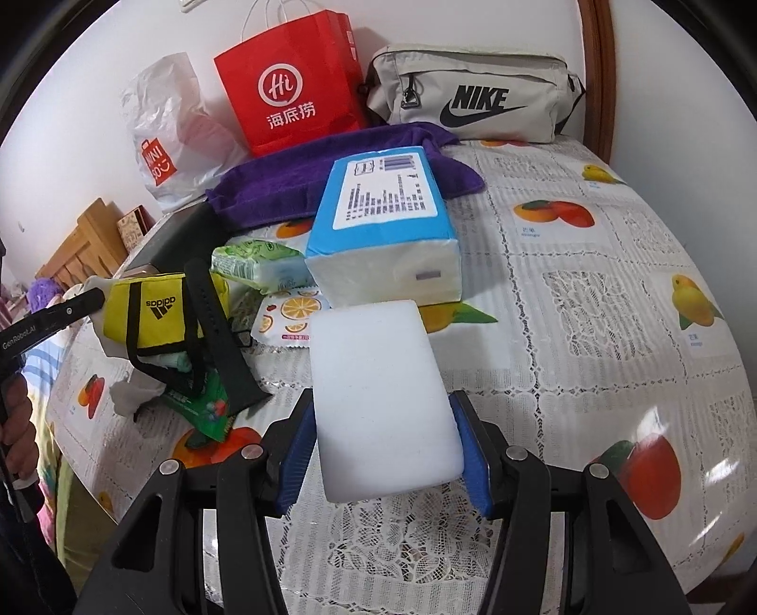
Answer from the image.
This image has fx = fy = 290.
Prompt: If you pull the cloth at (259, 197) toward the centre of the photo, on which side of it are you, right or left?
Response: Right.

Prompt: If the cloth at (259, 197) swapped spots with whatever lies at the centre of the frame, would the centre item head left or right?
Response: Left.

